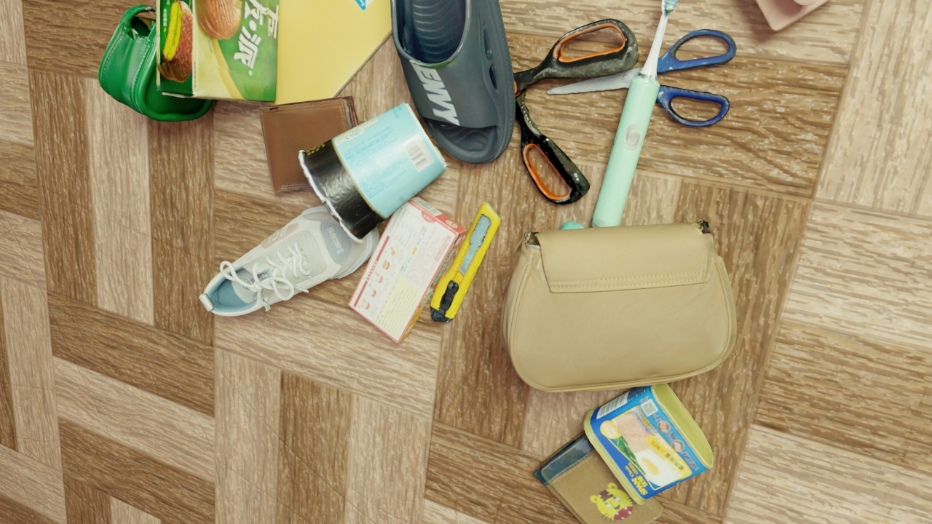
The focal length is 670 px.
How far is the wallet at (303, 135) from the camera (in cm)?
74.6
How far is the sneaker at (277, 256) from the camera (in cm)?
77.5
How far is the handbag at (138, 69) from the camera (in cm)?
74.5
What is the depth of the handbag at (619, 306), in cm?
60.0
